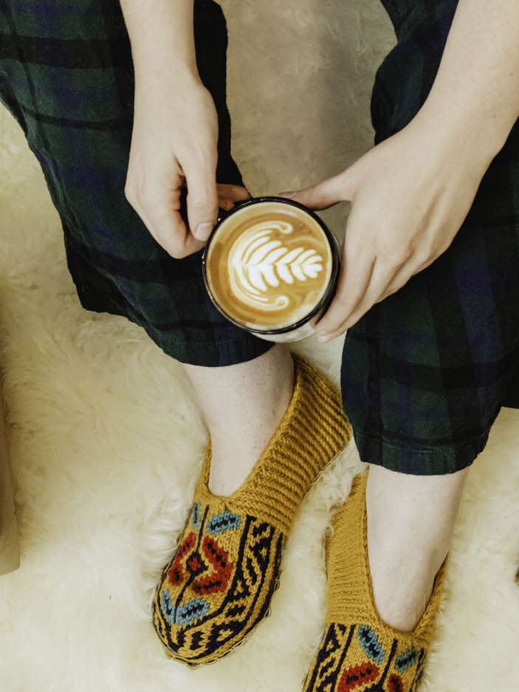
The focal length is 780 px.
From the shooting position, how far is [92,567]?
838 mm

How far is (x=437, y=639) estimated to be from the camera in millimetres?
828

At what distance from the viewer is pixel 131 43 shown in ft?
1.97

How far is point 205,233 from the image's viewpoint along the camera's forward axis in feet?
1.90

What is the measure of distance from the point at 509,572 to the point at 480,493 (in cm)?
9

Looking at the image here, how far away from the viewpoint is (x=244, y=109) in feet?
2.88

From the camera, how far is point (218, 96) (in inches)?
26.4

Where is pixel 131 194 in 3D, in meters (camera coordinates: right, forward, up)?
(-0.10, 0.60, 0.11)

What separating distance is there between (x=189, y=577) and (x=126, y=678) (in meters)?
0.13

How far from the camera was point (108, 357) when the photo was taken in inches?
34.6

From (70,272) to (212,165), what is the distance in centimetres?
34

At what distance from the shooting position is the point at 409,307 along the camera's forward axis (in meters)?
0.60

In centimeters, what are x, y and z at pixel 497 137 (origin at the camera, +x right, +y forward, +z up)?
(17, 54, 15)

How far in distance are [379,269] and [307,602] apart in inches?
17.9

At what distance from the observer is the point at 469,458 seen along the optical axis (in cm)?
64

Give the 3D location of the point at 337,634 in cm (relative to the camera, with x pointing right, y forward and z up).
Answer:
(8, 78, -30)

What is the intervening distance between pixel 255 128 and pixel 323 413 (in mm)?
322

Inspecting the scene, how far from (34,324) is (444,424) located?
48 cm

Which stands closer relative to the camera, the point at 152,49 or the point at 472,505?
the point at 152,49

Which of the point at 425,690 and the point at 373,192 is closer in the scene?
the point at 373,192
